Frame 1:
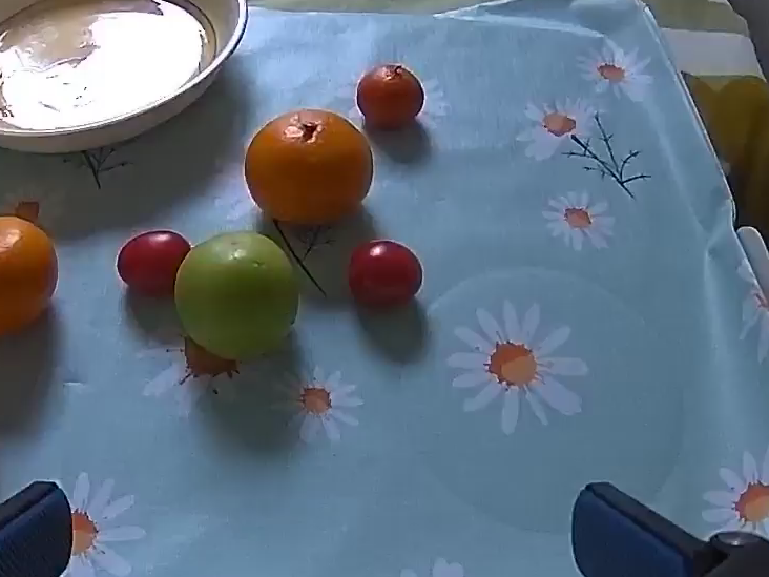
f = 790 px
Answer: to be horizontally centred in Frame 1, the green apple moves right.
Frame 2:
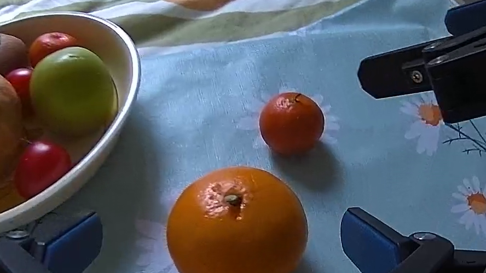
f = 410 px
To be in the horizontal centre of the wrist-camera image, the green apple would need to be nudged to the right.
